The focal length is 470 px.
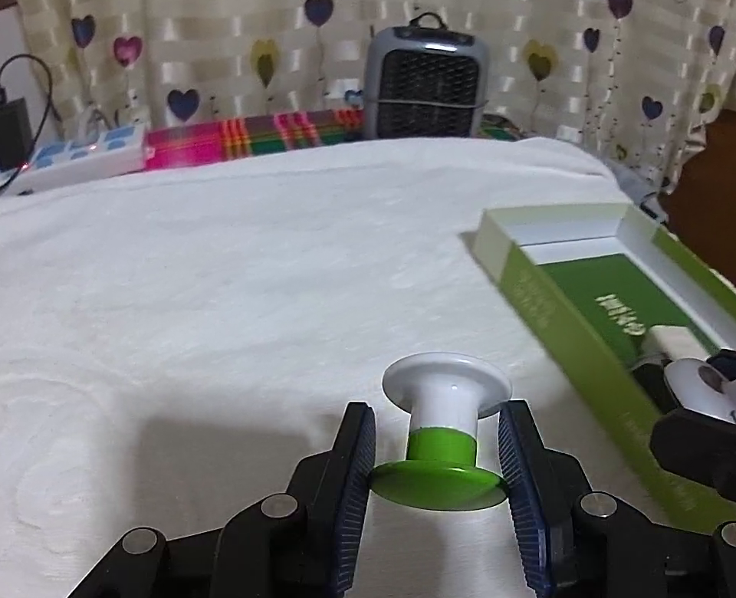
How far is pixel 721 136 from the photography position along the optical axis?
782mm

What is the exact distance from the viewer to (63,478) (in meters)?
0.17

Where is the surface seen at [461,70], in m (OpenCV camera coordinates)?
(0.082, -0.215, 0.399)

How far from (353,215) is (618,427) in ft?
0.76

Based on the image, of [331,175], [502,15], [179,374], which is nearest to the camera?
[179,374]

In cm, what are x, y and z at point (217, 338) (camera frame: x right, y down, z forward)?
(-8.3, 2.2, 25.0)

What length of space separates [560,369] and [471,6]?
2.208ft

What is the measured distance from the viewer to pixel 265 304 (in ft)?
0.89

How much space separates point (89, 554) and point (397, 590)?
0.422 ft

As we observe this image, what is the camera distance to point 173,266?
0.29 metres

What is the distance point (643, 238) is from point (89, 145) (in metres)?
0.53

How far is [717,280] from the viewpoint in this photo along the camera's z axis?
0.27m

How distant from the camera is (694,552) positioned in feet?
0.19

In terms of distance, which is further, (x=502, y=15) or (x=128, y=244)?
(x=502, y=15)

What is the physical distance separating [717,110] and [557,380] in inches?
36.27

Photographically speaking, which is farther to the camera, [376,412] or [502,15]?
[502,15]

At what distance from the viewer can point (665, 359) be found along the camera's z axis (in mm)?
213

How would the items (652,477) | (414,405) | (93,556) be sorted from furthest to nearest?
(652,477)
(93,556)
(414,405)

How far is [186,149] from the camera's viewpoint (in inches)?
18.18

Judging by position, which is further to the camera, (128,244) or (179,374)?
(128,244)

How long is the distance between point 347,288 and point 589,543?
0.23 meters

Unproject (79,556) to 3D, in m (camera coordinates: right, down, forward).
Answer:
(-0.125, 0.106, 0.149)

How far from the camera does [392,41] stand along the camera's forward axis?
38.6 cm
